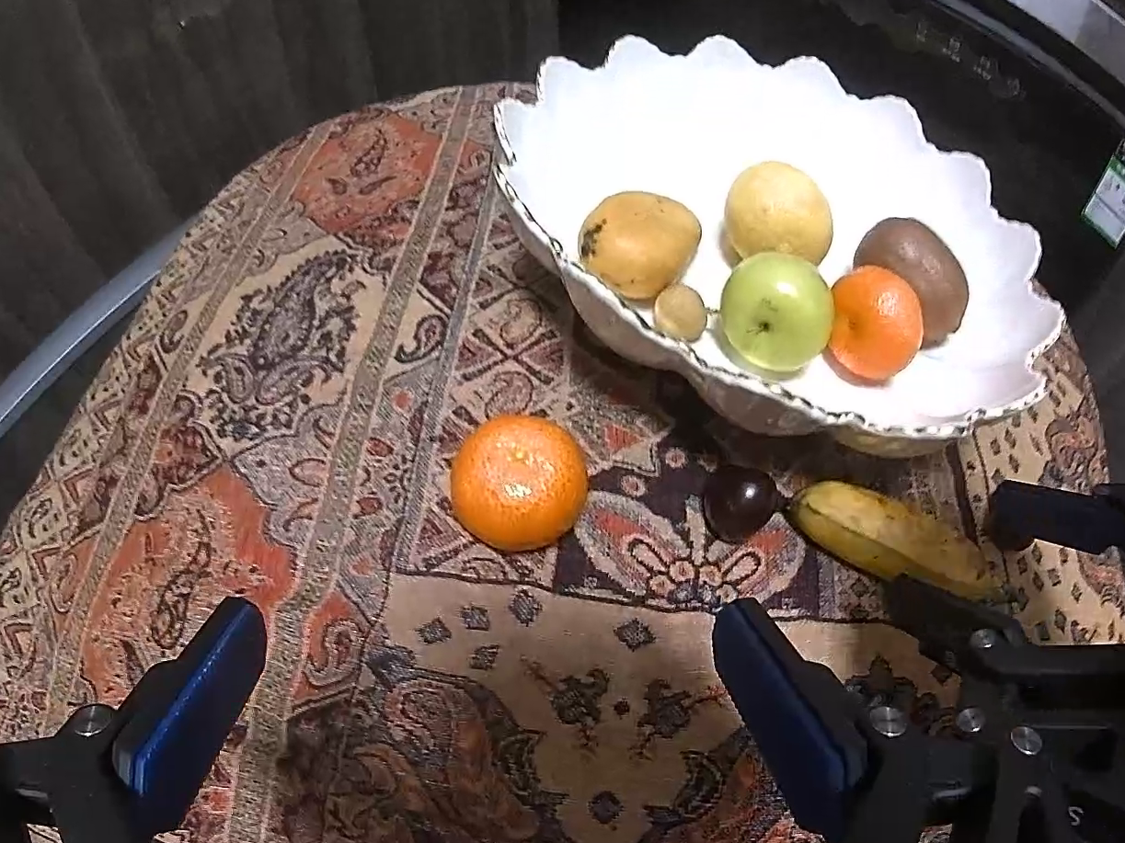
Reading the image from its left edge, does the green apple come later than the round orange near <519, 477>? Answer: yes
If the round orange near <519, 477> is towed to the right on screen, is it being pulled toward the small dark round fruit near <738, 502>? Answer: yes
